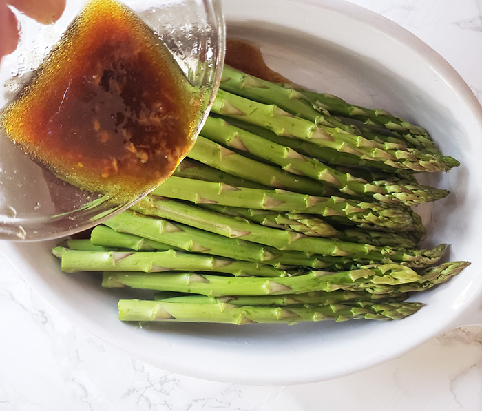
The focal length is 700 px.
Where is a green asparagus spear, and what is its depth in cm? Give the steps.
Location: (267, 286)
Endpoints: (102, 283), (421, 280)
Apparent span = sqrt((421 - 102)^2 + (283 - 280)^2) = 319 px
True span: about 15.9 cm
Distance = focal length * true span / apparent span = 700 * 15.9 / 319 = 34.9 cm
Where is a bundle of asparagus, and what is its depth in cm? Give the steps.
Location: (279, 217)
Endpoints: (63, 262), (455, 166)
Apparent span = sqrt((455 - 63)^2 + (262 - 166)^2) = 404 px
True span: about 20.1 cm
Distance = focal length * true span / apparent span = 700 * 20.1 / 404 = 34.8 cm
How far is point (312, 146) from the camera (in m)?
0.35
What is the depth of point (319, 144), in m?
0.34
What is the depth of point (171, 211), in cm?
34.1
